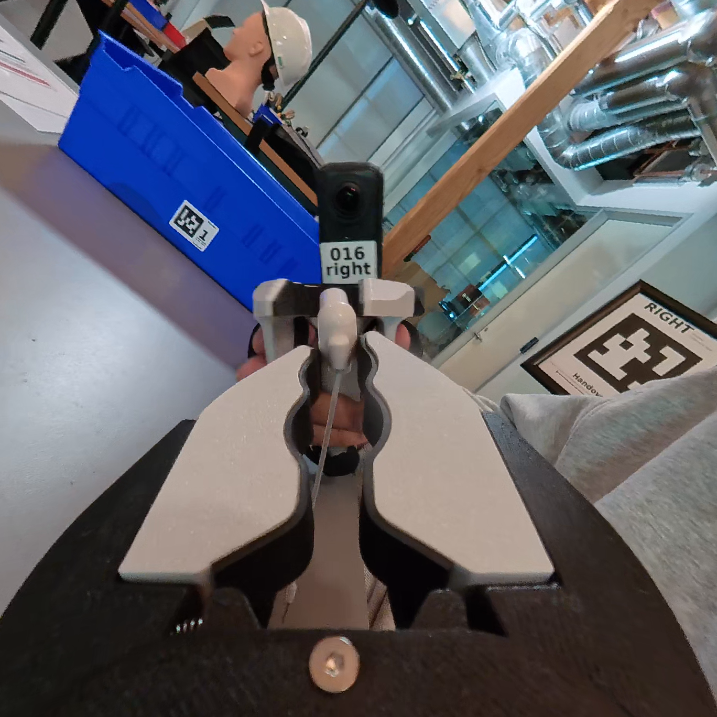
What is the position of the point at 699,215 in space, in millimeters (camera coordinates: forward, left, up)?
(2823, -2148, 892)

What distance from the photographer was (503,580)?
0.205ft

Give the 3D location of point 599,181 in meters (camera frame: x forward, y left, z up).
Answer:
(4.228, -2.282, 1.676)

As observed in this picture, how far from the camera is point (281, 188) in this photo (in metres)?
0.587

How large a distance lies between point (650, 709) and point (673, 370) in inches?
37.02

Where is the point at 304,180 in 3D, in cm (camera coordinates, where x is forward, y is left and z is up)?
(169.8, 22.4, 69.8)

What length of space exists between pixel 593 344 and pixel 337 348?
899mm

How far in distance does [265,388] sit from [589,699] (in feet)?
0.265

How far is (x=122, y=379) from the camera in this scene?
22.7 centimetres

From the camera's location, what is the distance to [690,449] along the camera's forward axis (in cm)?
29.7

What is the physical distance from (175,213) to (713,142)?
9.926ft

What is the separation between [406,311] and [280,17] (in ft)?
5.822

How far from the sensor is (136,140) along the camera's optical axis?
1.240 feet

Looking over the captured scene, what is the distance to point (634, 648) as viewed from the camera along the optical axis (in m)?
0.055

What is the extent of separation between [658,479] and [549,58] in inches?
170.17

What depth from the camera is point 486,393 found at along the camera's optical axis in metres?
3.314

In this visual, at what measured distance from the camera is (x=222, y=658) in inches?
1.89

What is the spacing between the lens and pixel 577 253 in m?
3.797
